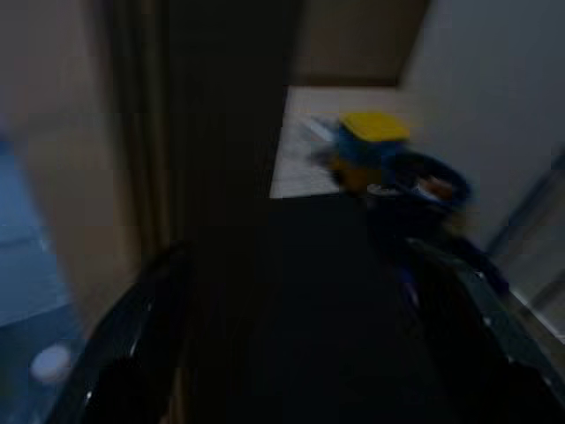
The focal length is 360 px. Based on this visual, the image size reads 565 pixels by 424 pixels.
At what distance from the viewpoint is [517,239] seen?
97.1 centimetres

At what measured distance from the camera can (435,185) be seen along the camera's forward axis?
1.080m

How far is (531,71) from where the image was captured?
881mm

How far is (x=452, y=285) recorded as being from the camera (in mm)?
80

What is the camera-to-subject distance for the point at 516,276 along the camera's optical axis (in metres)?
0.988

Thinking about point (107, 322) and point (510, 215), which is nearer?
point (107, 322)

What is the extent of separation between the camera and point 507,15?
90.4cm

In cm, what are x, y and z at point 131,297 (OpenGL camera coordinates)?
(-3.3, -1.9, -7.7)

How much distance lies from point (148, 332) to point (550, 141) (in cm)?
105.8

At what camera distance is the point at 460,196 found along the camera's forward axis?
1033 millimetres

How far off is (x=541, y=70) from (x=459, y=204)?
0.370 metres

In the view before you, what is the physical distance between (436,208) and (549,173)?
27.1 centimetres

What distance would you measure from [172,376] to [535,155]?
1.060m

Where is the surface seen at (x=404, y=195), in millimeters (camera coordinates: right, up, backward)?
(332, 42, -1001)

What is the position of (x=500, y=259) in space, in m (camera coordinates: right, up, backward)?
(0.611, -0.138, -1.020)

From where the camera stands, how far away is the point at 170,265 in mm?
88

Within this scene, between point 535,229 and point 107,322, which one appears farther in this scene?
point 535,229

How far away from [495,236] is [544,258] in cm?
13.0

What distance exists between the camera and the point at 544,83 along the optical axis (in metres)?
0.862

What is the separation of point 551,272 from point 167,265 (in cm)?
109.3

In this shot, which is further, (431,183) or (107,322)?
(431,183)
